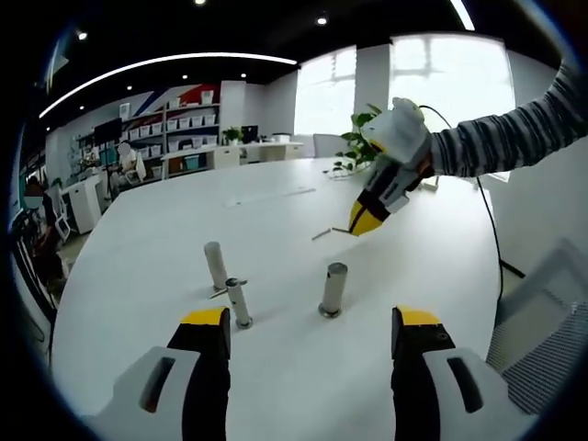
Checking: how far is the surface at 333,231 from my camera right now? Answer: Roughly 37.8 centimetres
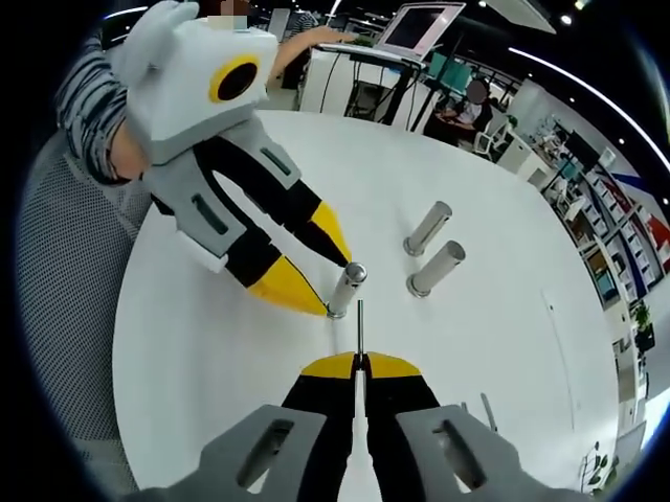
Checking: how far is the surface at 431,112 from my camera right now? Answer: Roughly 168.7 centimetres
